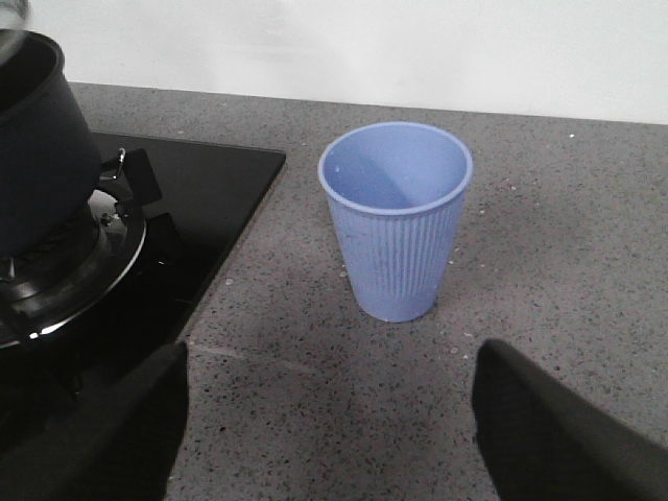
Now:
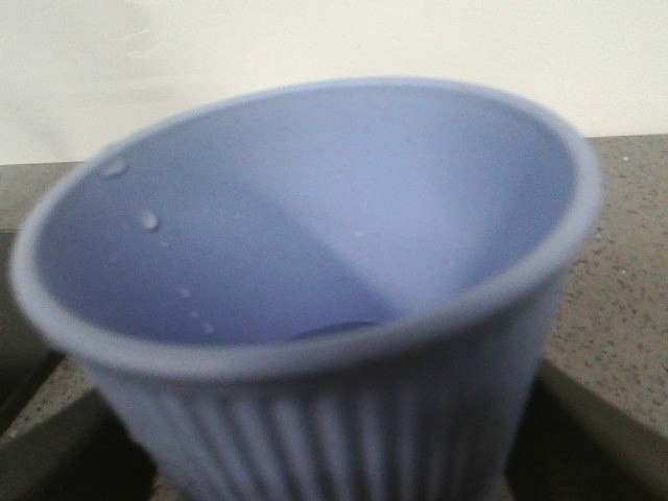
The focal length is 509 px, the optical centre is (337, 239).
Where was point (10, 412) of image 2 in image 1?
[231, 239]
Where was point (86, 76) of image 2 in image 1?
[234, 36]
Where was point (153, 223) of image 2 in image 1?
[338, 170]
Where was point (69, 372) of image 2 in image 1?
[252, 224]
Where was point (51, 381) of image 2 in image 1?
[244, 227]
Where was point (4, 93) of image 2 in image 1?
[176, 40]
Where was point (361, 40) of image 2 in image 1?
[419, 34]
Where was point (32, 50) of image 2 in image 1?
[200, 15]
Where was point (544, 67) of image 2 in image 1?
[536, 64]
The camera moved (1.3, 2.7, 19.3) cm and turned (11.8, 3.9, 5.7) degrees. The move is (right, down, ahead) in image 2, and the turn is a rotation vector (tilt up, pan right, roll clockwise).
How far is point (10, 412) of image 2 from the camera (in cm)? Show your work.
In image 1: (231, 239)
Lens distortion: small
Without the rotation = (231, 239) rotated by (-11.8, -3.9, -5.7) degrees = (197, 359)
Disparity in x = 197 - 10 = 187 px
Pixels from centre = 197 - 337 = -140 px
Depth = (focal length * move right - pixels from centre * move ahead) / disparity = (509 * 1.3 - (-140) * 19.3) / 187 = (661.7 - (-2702)) / 187 = 3363.7 / 187 = 18.0 cm
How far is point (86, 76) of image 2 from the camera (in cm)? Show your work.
In image 1: (234, 36)
Lens distortion: small
Without the rotation = (234, 36) rotated by (-11.8, -3.9, -5.7) degrees = (190, 160)
Disparity in x = 190 - 86 = 104 px
Pixels from centre = 190 - 337 = -147 px
Depth = (focal length * move right - pixels from centre * move ahead) / disparity = (509 * 1.3 - (-147) * 19.3) / 104 = (661.7 - (-2837.1)) / 104 = 3498.8 / 104 = 33.6 cm
